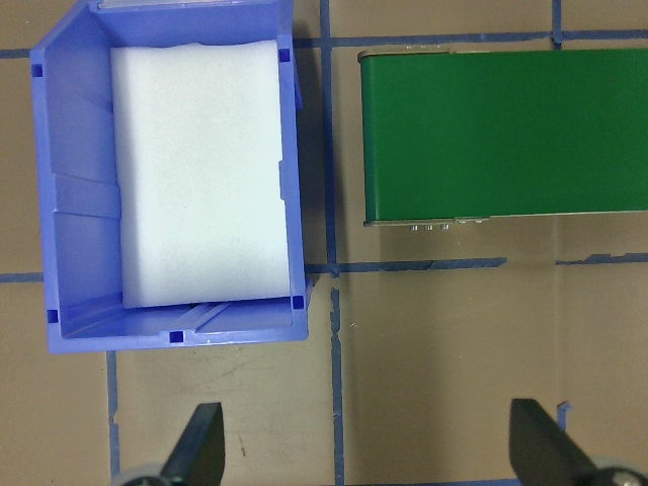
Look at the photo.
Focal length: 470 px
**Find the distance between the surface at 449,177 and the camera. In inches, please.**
The camera is 17 inches from the surface at 449,177.

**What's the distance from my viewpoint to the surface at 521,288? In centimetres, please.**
49 centimetres from the camera.

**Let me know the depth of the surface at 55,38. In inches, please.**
About 15 inches.

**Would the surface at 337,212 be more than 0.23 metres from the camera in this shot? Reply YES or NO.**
YES

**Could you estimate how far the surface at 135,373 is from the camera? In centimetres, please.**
Roughly 50 centimetres from the viewpoint.

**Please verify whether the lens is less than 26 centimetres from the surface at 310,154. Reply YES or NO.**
NO

